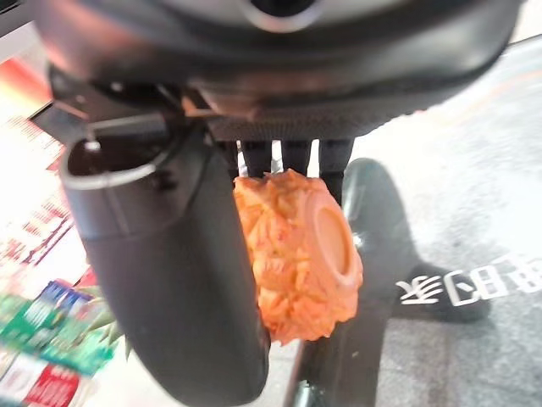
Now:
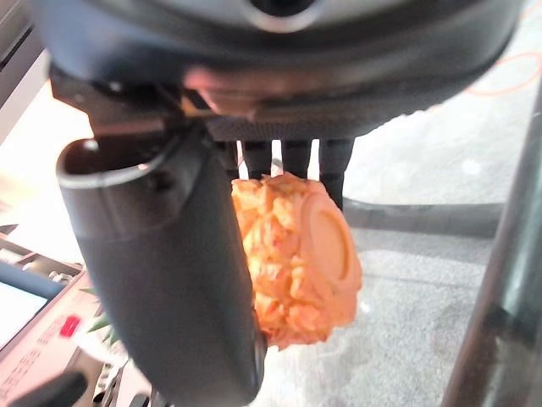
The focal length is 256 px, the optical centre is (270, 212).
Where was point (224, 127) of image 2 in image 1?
on the gripper
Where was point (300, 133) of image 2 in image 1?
on the gripper
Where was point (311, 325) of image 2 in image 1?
moved
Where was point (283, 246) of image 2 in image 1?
moved
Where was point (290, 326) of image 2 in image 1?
moved
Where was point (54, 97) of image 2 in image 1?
on the gripper
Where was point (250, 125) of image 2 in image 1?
on the gripper
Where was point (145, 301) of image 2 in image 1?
on the gripper
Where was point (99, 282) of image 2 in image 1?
on the gripper
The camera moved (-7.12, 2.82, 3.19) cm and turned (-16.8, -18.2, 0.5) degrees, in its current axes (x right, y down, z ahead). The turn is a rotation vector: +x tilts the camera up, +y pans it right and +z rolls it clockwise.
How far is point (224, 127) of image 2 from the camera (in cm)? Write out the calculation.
In image 1: it moves with the camera, so can't triangulate
Depth by eye: about 6.3 cm
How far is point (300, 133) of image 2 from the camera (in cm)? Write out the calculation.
In image 1: it moves with the camera, so can't triangulate
Depth by eye: about 6.7 cm
